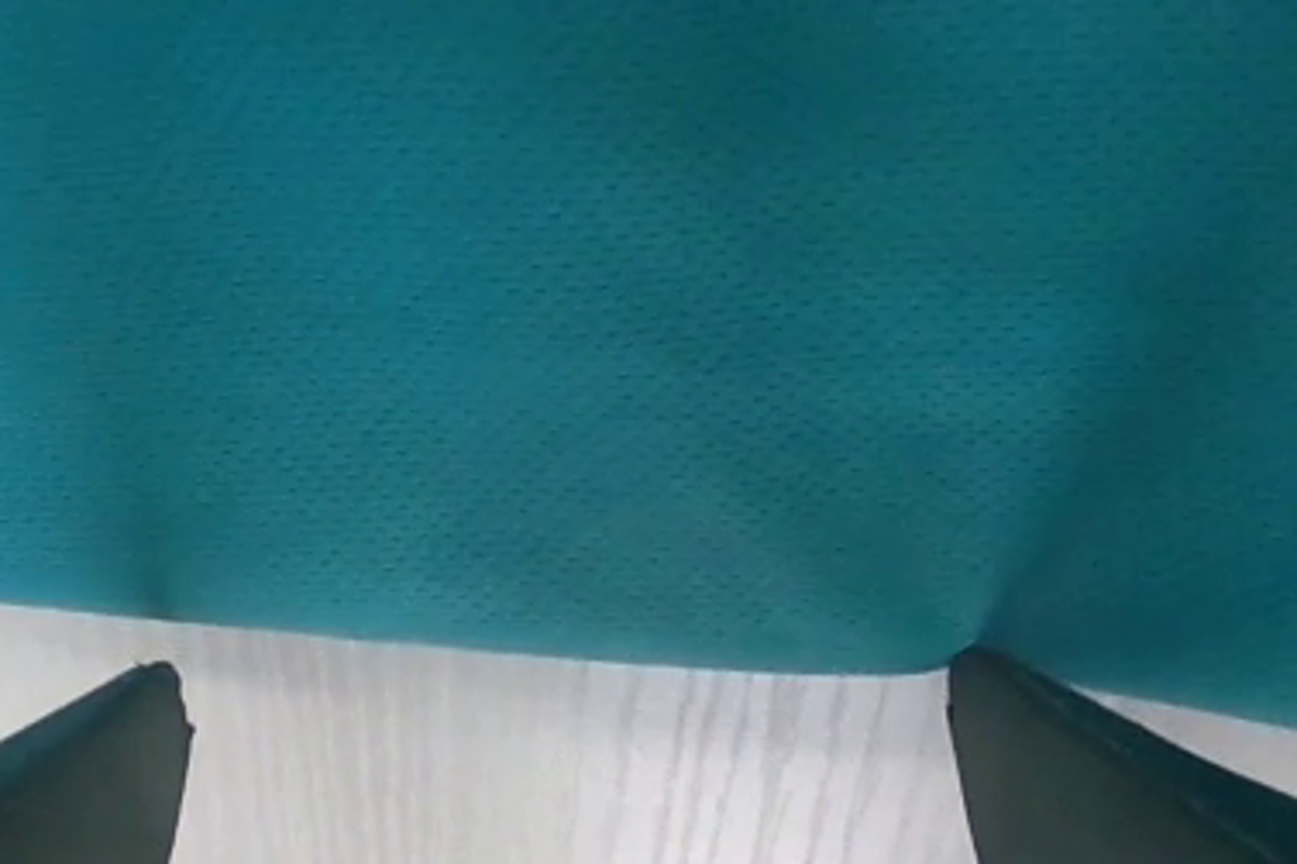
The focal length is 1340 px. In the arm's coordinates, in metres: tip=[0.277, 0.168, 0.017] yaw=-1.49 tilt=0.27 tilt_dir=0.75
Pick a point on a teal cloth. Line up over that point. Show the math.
Teal cloth: pixel (837, 180)
Going straight down, the gripper lands at: (584, 634)
Gap right in the image ≈ 0.023 m
Gap up in the image ≈ 0.054 m
Image right, in the arm's axes = (cos(yaw), sin(yaw)) = (cos(-1.49), sin(-1.49)) = (0.081, -0.997)
Image up, in the arm's axes = (-sin(yaw), cos(yaw)) = (0.997, 0.081)
Move = gap right · image right + gap up · image up = 0.023 · (0.081, -0.997) + 0.054 · (0.997, 0.081) = (0.056, -0.019) m
Goal = tip + move = (0.277, 0.168) + (0.056, -0.019) = (0.333, 0.149) m
Distance to move = √(0.056² + (-0.019)²) = 0.059 m
Lined up to begin with (within 0.02 m)? 0.059 ≥ 0.02, so no
